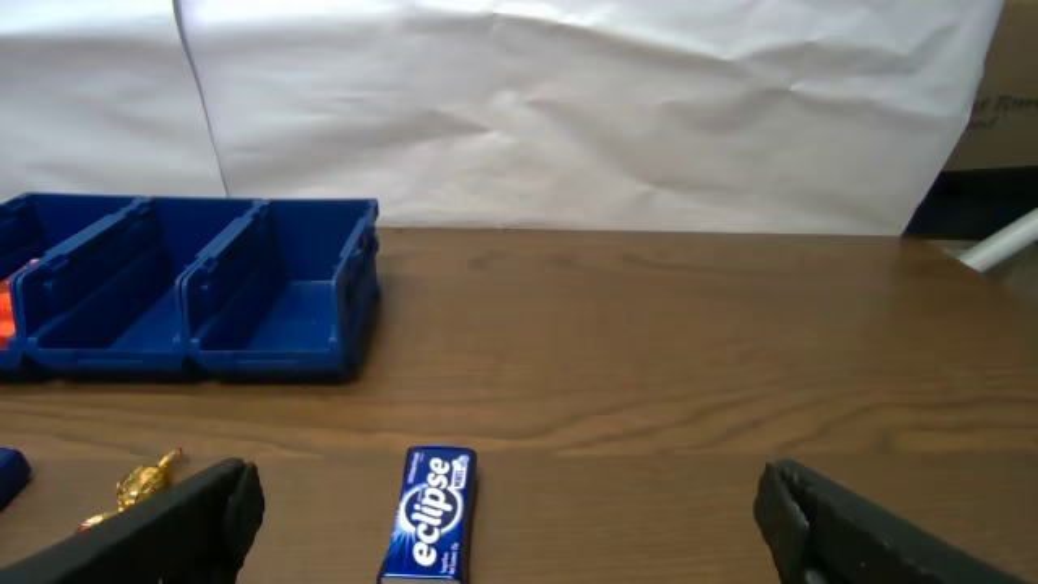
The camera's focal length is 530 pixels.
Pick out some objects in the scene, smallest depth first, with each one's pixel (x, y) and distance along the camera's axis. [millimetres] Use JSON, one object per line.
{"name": "blue eclipse gum pack", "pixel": [432, 531], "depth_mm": 253}
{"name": "blue plastic bin", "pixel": [106, 297], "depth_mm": 395}
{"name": "blue plastic bin", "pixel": [31, 224], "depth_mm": 444}
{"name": "blue plastic bin", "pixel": [287, 287], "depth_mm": 482}
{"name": "white tube", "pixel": [988, 253], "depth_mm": 599}

